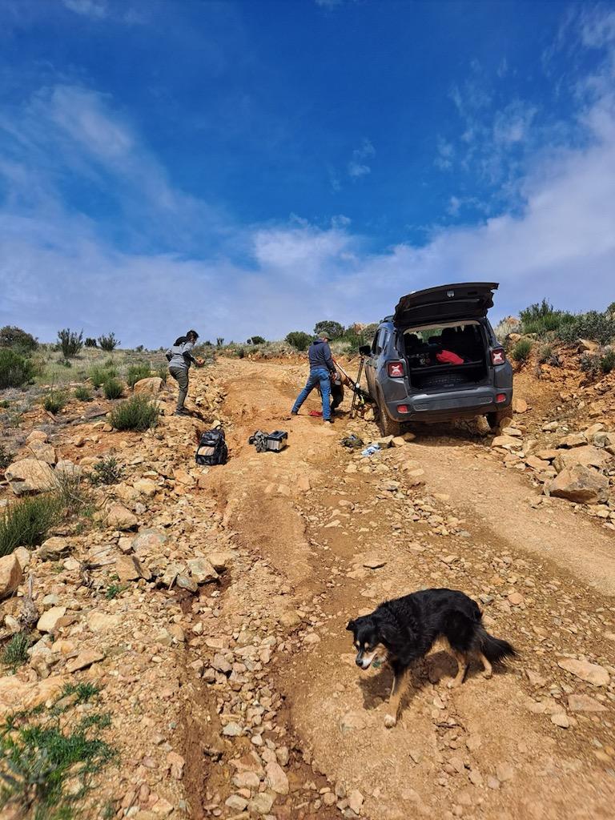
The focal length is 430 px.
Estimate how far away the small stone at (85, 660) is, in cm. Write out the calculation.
Opposite edges: (67, 670), (102, 652)
Actual size ≈ 26.2 cm
Size in the image = √((102 − 67)² + (670 − 652)²) = 39 px
Depth = focal length × actual size ÷ size in the image = 430 × 26.2 ÷ 39 = 288.9 cm
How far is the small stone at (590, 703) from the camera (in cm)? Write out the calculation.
Opposite edges: (568, 707), (606, 708)
Actual size ≈ 22.6 cm
Size in the image = √((606 − 568)² + (708 − 707)²) = 38 px
Depth = focal length × actual size ÷ size in the image = 430 × 22.6 ÷ 38 = 255.7 cm
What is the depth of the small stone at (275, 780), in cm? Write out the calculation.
Opposite edges: (272, 761), (282, 794)
Actual size ≈ 19.0 cm
Size in the image = √((282 − 272)² + (794 − 761)²) = 34 px
Depth = focal length × actual size ÷ size in the image = 430 × 19.0 ÷ 34 = 240.3 cm
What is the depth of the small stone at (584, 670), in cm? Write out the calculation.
Opposite edges: (558, 659), (610, 682)
Actual size ≈ 36.0 cm
Size in the image = √((610 − 558)² + (682 − 659)²) = 57 px
Depth = focal length × actual size ÷ size in the image = 430 × 36.0 ÷ 57 = 271.6 cm
